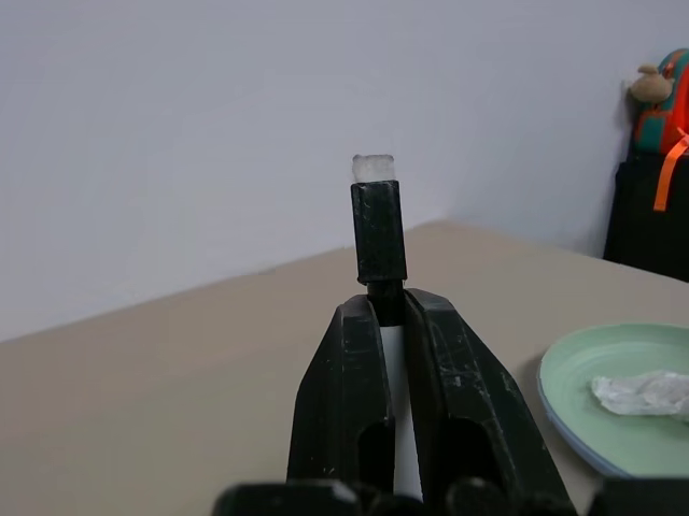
Q: Please give distance of the crumpled white tissue @ (644, 392) from the black cap @ (379, 231). Report lengths in centimetres.
A: about 31.4 centimeters
Q: Please give distance of the spot at (47, 323) from the spot at (326, 243). Report lengths in centimetres.
A: about 38.9 centimeters
Q: Please give distance of the spot at (606, 372) from the spot at (574, 474). Report lengths in centimetres.
A: about 10.9 centimeters
Q: Please give distance of the spot at (601, 372) from the spot at (666, 186). Report lengths in centimetres.
A: about 79.1 centimeters
Q: whats closer to the camera the black cap @ (379, 231) or the crumpled white tissue @ (644, 392)
A: the black cap
